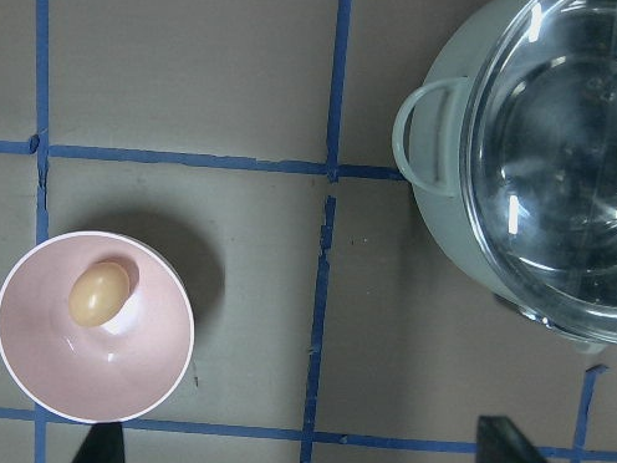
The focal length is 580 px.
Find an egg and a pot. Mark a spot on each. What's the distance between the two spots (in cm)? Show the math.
Egg: at (100, 293), depth ≈ 45.5 cm
Pot: at (523, 126), depth ≈ 42.4 cm
Offset across the image ≈ 34.3 cm
Depth offset = 45.5 - 42.4 = 3.1 cm
Total distance = √(offset across the image² + depth offset²) = √(34.3² + 3.1²) = 34.4 cm
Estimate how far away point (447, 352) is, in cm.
50.0
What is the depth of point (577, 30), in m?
0.404
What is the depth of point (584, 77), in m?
0.420
